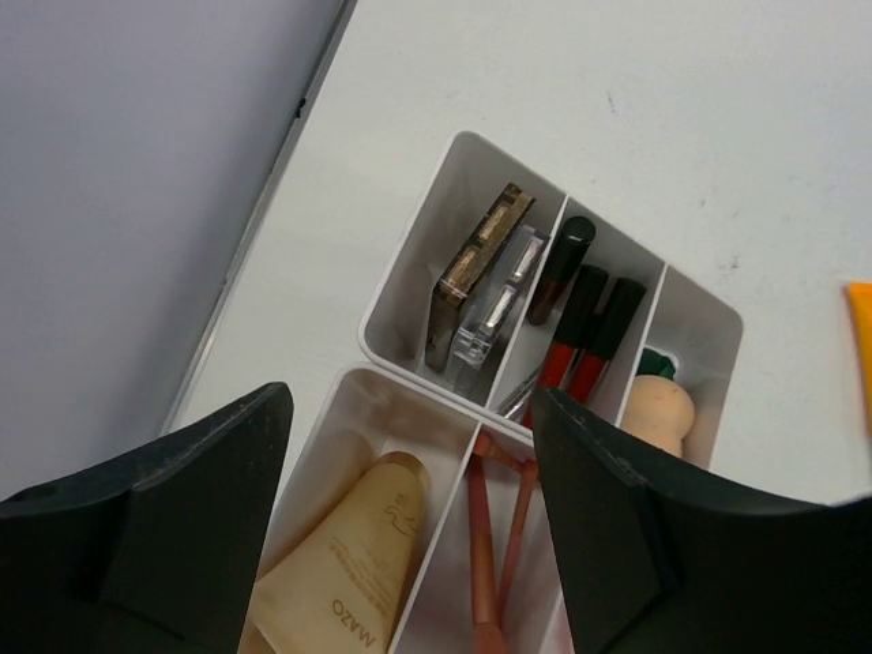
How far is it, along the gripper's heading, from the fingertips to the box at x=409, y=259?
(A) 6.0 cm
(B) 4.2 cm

A

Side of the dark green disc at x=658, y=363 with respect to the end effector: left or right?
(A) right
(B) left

A

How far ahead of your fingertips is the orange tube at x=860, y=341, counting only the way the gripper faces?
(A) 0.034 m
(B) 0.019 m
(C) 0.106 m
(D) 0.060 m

C

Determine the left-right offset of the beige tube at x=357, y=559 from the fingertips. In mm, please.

20 mm left

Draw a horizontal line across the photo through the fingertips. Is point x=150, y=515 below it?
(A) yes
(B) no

A

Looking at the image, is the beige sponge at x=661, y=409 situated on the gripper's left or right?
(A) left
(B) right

B

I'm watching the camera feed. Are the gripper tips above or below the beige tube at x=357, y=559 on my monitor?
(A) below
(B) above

B

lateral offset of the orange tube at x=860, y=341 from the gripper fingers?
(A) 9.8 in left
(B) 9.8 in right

B

